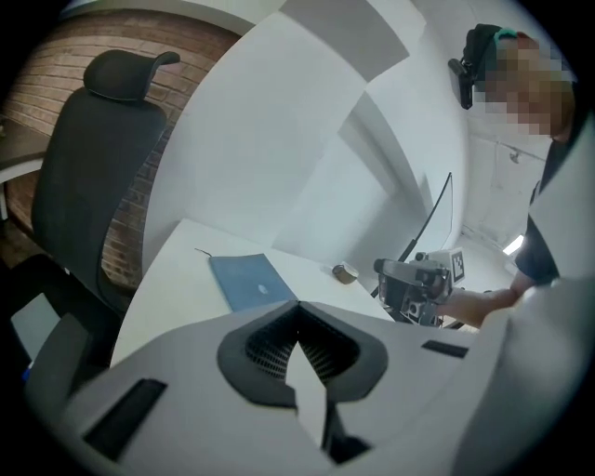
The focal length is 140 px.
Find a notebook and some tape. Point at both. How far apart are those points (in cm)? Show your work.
Notebook: pixel (252, 282), depth ≈ 28.6 cm
Tape: pixel (344, 271), depth ≈ 54.7 cm
Gap in the image plane ≈ 29.3 cm
Depth gap = 54.7 − 28.6 = 26.1 cm
Total distance = √(gap in the image plane² + depth gap²) = √(29.3² + 26.1²) = 39.2 cm
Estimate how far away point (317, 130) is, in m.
0.362
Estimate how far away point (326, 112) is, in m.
0.343
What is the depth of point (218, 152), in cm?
29.9
